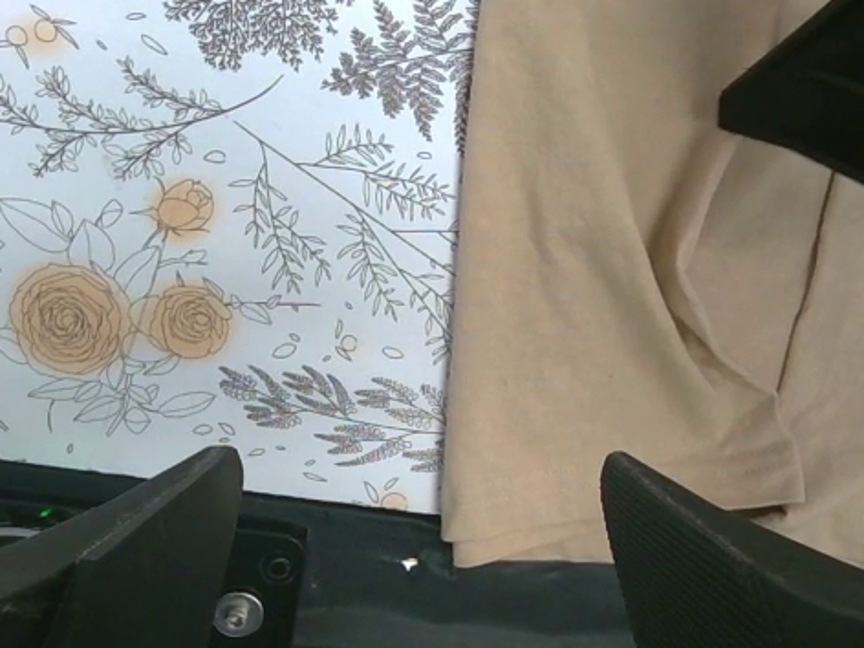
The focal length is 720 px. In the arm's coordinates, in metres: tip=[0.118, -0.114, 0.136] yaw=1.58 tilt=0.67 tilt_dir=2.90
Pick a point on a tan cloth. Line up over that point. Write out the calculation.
Tan cloth: at (698, 302)
Where the gripper would land: (356, 357)
Error right in the picture ≈ 0.130 m
Error up in the picture ≈ 0.019 m
Picture right, in the arm's axes = (cos(yaw), sin(yaw)) = (cos(1.58), sin(1.58)) = (-0.009, 1.000)
Picture up, in the arm's axes = (-sin(yaw), cos(yaw)) = (-1.000, -0.009)
Move = error right * picture right + error up * picture up = 0.130 * (-0.009, 1.000) + 0.019 * (-1.000, -0.009) = (-0.020, 0.130) m
Goal = tip + move = (0.118, -0.114) + (-0.020, 0.130) = (0.098, 0.016) m
Distance to move = sqrt((-0.020)^2 + 0.130^2) = 0.132 m
Already lined up (within 0.02 m)? 0.132 >= 0.02, so no
